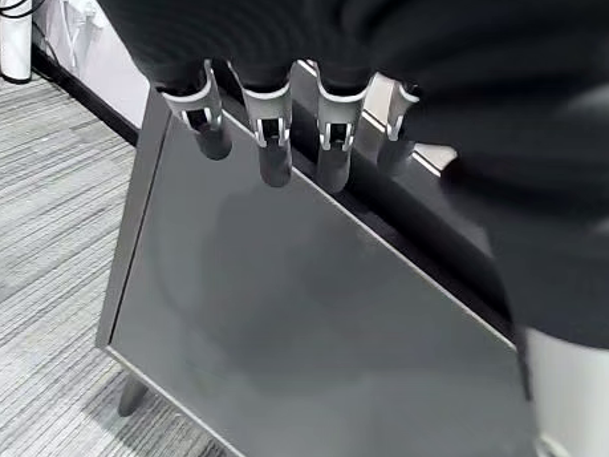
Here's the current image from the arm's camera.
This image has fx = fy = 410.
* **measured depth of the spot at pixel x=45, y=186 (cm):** 78.4
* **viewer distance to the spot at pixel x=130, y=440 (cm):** 59.8
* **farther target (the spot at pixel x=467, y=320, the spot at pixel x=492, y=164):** spot at pixel x=467, y=320
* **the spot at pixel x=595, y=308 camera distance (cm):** 6.4
